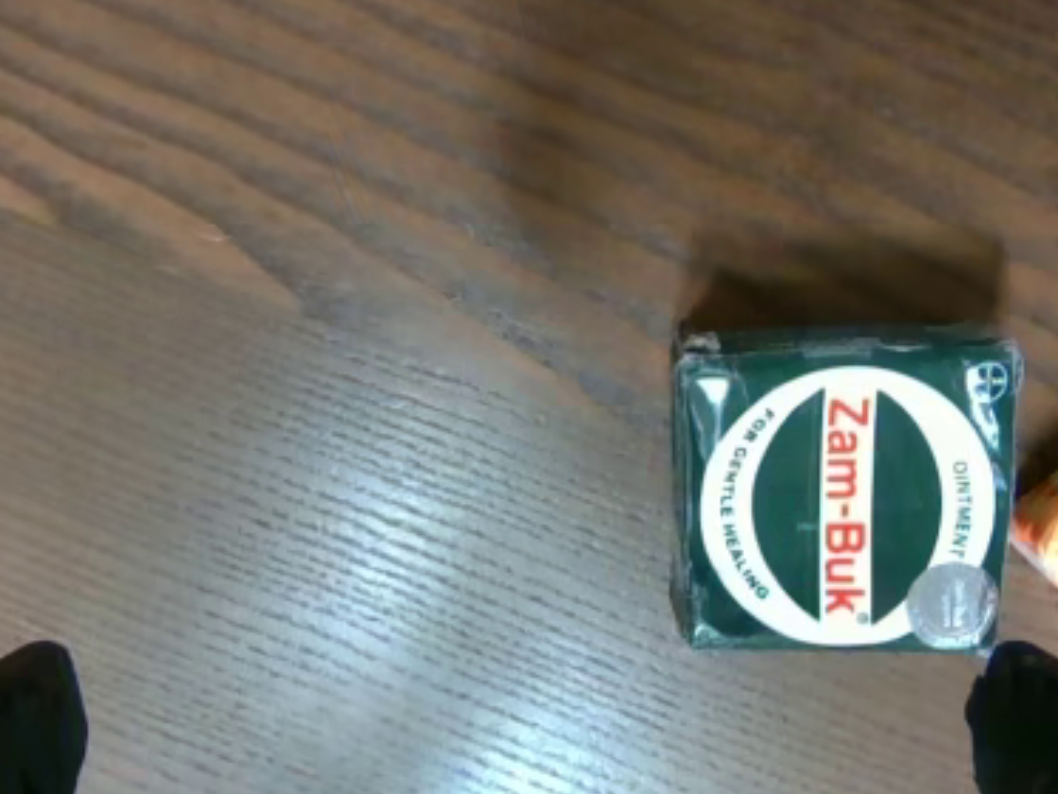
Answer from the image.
Do you know how wide the green Zam-Buk box is in cm? Tell me briefly.
6.2 centimetres or so.

